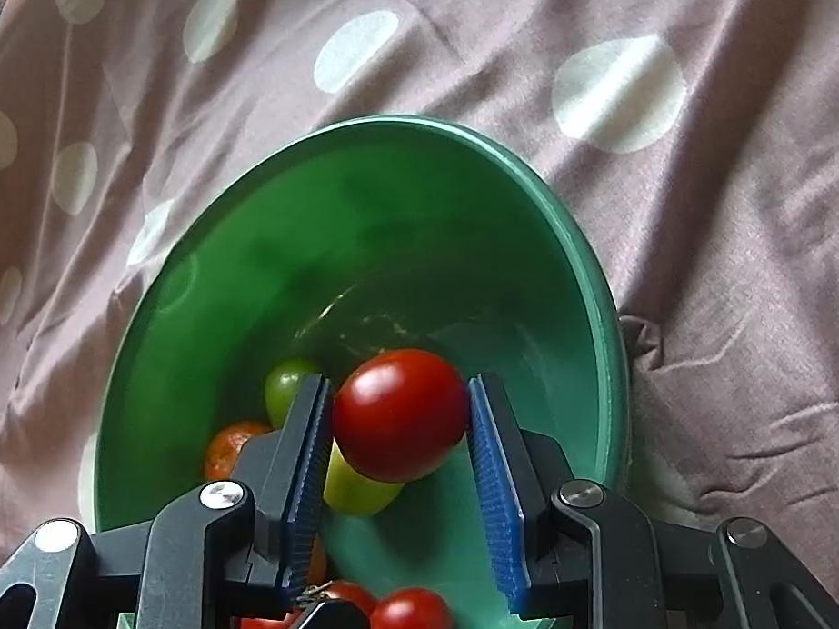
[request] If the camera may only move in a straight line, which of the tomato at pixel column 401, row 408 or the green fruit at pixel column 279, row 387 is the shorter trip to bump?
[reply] The tomato
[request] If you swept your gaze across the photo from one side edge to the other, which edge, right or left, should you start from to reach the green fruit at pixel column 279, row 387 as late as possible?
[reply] Right
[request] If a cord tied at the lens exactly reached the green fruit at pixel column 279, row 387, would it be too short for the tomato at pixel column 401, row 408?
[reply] No
